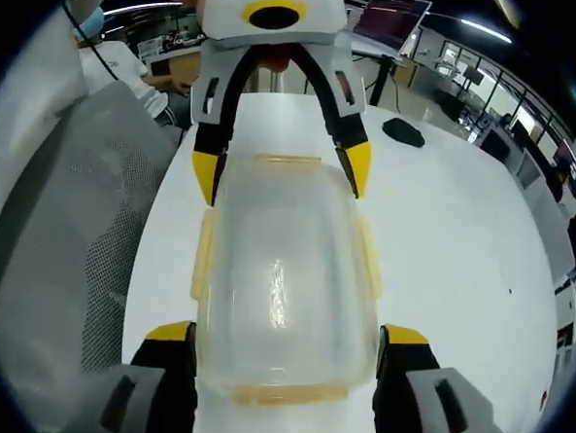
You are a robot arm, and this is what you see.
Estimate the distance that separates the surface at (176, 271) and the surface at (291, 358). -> 0.140 metres.
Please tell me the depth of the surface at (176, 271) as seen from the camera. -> 0.182 metres.
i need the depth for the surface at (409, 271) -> 0.204 metres.
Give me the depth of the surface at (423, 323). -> 0.169 metres.
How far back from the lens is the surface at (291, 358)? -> 0.124 metres.
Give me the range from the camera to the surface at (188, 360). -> 0.064 metres.
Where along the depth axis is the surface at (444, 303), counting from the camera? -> 0.183 metres.
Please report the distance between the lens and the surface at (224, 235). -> 0.181 metres.
